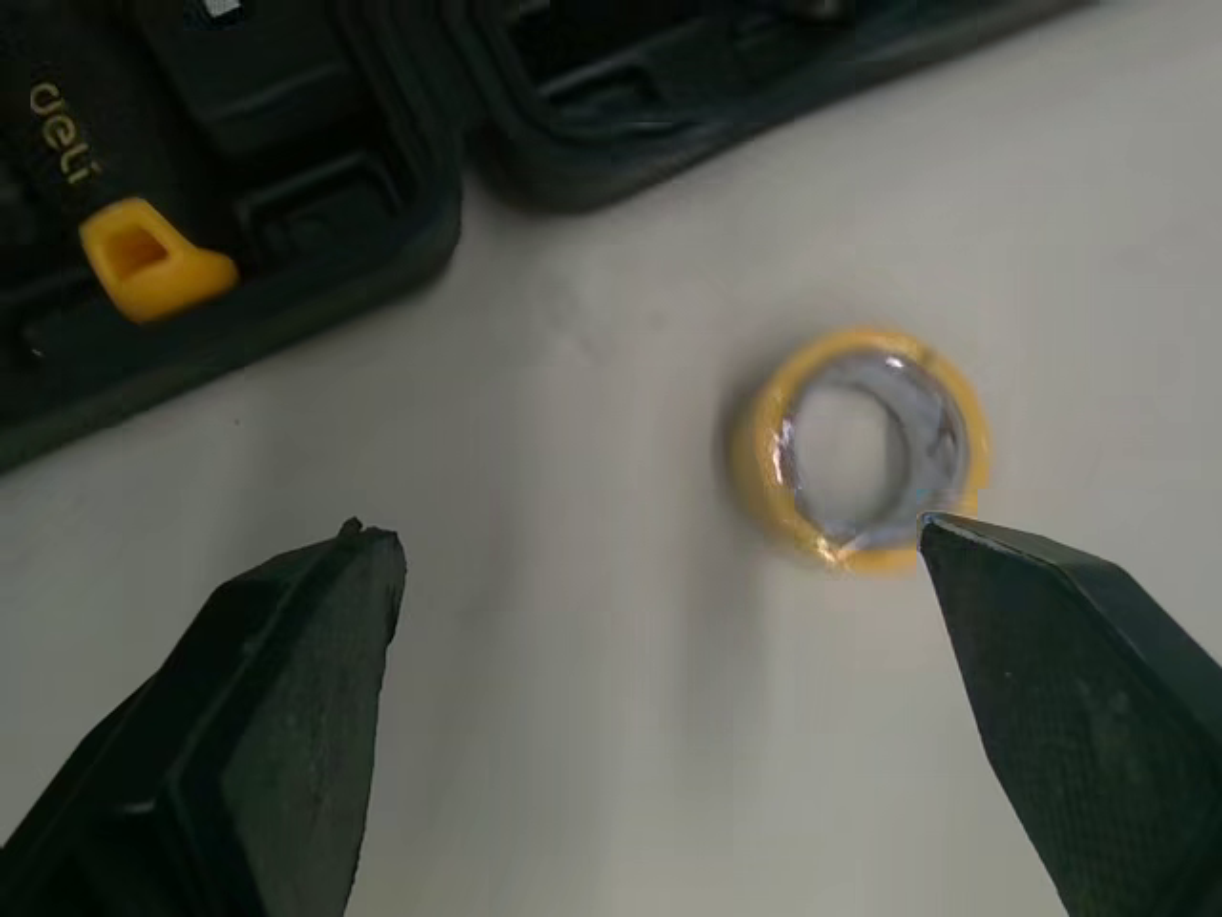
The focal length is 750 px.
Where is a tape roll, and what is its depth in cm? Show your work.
Location: (757, 470)
Endpoints: (779, 539), (953, 365)
Size in pixels = √((953 - 779)² + (539 - 365)²) = 246 px
True size ≈ 4.8 cm
Depth = focal length × true size / size in pixels = 750 × 4.8 / 246 = 14.6 cm
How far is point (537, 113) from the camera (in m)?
0.126
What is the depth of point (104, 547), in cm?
13.6
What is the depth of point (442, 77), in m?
0.126
